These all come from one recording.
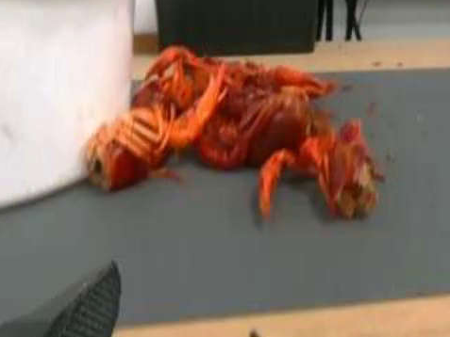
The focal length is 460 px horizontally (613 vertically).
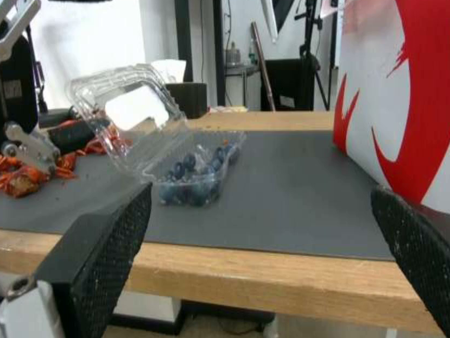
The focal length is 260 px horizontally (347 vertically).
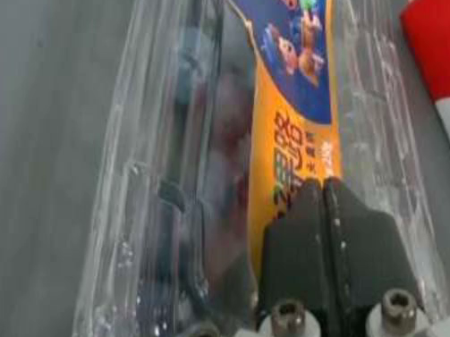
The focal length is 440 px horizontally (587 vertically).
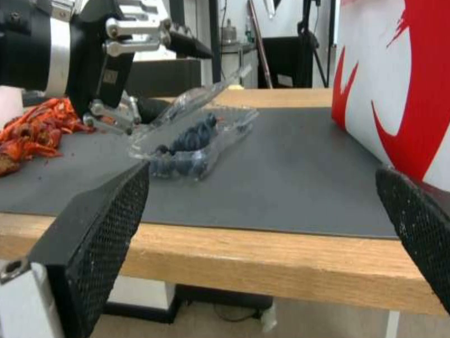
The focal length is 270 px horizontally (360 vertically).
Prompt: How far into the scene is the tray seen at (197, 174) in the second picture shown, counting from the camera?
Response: 314 millimeters

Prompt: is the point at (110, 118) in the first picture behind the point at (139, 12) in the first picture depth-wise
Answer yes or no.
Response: No

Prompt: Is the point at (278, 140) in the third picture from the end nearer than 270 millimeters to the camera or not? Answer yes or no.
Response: No

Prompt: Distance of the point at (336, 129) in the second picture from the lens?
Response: 448 millimeters

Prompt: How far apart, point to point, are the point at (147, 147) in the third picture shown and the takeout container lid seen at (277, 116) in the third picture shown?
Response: 44 millimeters

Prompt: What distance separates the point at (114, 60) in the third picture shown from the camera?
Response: 148 millimeters

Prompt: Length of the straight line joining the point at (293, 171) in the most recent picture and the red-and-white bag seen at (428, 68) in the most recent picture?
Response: 149 millimeters

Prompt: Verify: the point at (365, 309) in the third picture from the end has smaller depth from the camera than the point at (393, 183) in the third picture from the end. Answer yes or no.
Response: Yes

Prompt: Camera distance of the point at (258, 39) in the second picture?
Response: 2641 millimeters

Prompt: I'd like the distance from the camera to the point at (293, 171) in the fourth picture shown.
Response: 315 millimeters

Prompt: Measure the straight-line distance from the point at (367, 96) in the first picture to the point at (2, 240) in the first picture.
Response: 335 millimeters

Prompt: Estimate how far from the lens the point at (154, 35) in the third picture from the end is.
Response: 959 millimeters

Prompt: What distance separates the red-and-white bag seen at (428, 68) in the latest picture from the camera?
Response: 214 millimeters

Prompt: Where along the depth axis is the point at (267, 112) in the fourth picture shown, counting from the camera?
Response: 558 millimeters

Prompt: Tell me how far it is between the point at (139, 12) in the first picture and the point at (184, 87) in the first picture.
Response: 390 millimeters

